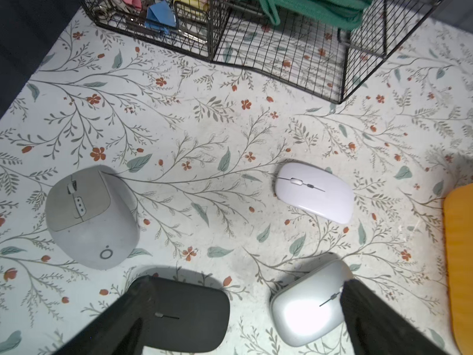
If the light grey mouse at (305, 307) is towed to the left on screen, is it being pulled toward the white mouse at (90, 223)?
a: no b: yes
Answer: b
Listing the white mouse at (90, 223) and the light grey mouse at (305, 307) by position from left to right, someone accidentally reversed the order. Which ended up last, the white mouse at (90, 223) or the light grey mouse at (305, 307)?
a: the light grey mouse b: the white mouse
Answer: b
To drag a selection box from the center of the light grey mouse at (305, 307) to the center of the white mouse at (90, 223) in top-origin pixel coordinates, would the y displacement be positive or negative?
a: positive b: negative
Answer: b
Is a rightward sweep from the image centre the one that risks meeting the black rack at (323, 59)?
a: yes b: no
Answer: a
